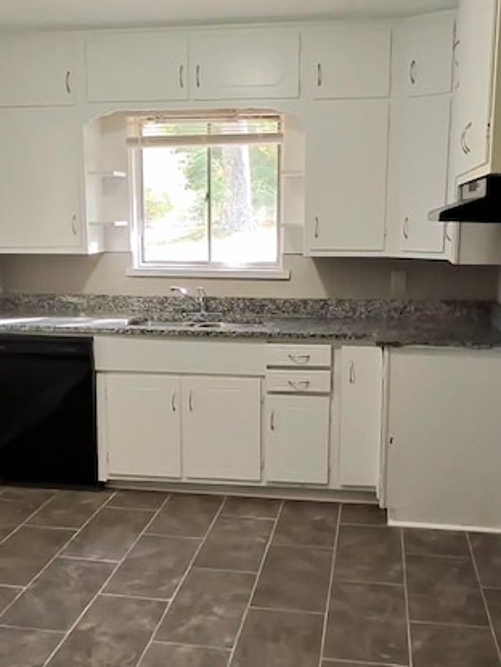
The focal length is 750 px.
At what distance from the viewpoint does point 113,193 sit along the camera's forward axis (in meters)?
4.47

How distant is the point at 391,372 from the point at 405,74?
1493 mm

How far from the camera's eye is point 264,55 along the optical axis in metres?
3.89

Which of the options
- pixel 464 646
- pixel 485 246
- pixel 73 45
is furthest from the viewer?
pixel 73 45

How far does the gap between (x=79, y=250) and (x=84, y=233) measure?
11cm

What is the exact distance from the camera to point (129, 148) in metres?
4.44

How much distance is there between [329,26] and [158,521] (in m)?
2.62

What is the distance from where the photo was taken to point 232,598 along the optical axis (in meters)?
2.89

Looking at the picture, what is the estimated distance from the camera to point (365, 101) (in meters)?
3.84

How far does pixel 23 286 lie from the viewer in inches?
181

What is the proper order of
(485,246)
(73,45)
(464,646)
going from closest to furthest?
(464,646) → (485,246) → (73,45)

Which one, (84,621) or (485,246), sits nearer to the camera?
(84,621)

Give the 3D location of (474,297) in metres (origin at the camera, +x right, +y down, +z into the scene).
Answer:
(1.24, -0.19, 4.18)

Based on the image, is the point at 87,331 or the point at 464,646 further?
the point at 87,331

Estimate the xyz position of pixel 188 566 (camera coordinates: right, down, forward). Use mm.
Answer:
(-268, 1009, 3162)

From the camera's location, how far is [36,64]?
4.05m

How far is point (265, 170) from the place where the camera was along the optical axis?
14.2 feet

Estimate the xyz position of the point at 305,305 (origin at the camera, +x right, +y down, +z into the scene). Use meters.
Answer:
(0.32, -0.16, 4.32)

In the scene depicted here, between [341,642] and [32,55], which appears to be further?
[32,55]

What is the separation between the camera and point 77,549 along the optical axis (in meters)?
3.32

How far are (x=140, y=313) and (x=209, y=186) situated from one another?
854mm

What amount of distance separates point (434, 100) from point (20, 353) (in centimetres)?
248

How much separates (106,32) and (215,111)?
707 mm
